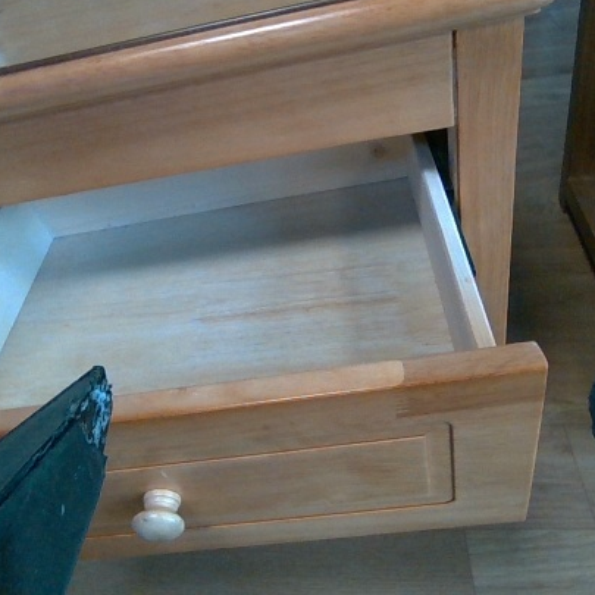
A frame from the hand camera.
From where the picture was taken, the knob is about 27.3 centimeters away.
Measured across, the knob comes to 2.2 centimeters.
